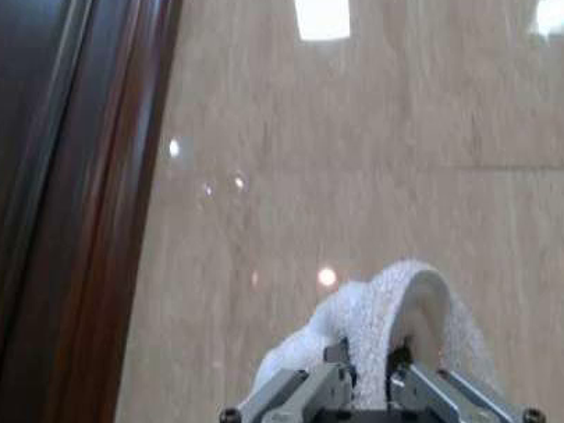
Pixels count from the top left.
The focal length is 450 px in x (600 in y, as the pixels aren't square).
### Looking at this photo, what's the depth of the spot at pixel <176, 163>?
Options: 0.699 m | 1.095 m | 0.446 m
0.446 m

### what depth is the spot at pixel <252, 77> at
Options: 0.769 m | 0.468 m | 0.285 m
0.468 m

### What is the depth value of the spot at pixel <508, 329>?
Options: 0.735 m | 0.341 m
0.341 m

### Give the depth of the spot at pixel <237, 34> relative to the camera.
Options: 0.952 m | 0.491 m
0.491 m

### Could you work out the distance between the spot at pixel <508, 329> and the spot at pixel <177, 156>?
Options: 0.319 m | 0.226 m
0.319 m

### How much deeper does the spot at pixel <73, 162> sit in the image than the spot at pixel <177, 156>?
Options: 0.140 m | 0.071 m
0.140 m

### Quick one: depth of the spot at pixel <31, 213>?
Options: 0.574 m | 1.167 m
0.574 m

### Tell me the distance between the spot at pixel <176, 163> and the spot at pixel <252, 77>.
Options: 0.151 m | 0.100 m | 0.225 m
0.100 m

